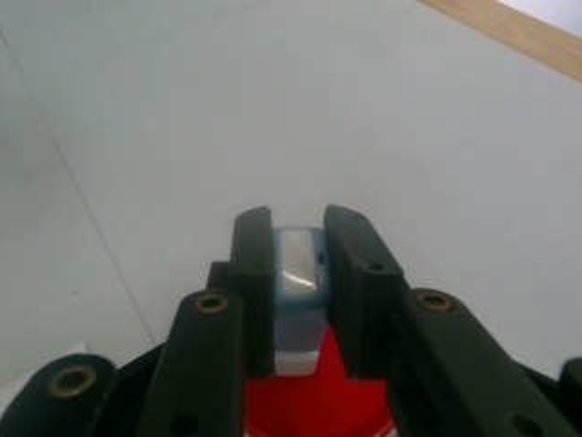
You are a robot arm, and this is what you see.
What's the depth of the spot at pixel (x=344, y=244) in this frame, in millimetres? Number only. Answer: 82
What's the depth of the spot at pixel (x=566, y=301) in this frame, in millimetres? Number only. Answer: 173
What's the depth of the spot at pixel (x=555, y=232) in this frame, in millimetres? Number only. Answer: 195
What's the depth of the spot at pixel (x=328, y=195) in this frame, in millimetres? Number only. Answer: 203
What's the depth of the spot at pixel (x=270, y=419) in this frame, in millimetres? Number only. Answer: 128
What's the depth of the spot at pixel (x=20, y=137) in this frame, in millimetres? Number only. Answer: 219
